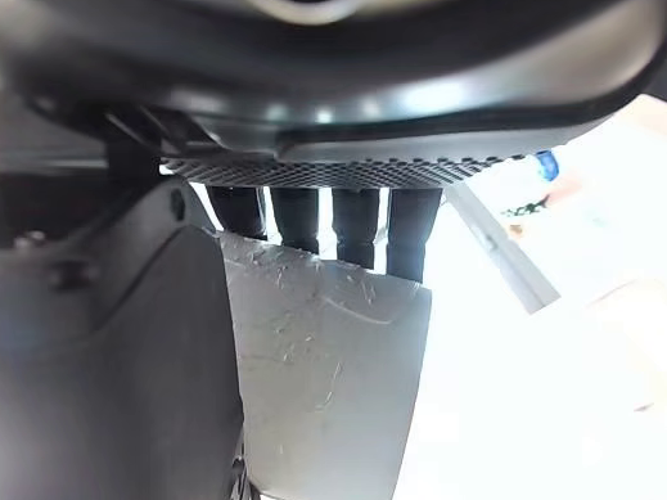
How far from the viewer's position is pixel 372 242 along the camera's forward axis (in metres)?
0.14

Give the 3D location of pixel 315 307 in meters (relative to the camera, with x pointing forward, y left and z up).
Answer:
(0.120, 0.006, -0.018)

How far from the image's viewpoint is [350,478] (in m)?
0.10

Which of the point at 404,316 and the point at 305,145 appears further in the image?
the point at 404,316

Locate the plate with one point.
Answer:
[323,382]

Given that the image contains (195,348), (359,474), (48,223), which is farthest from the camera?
(359,474)

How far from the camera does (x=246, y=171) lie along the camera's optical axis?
0.07 meters

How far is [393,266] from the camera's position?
0.458 feet

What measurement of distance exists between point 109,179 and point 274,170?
0.03 metres

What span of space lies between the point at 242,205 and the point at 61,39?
9.0 centimetres

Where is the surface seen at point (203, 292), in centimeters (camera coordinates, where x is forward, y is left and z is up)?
(6.9, 2.3, -0.8)

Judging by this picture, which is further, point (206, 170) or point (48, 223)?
point (206, 170)

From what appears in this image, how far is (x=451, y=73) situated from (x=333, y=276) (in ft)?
0.28

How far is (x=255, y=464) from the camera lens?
3.82 inches

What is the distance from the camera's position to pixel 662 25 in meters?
0.05

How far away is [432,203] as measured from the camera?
12.4cm

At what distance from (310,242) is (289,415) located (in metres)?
0.06

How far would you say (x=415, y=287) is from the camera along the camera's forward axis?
128mm
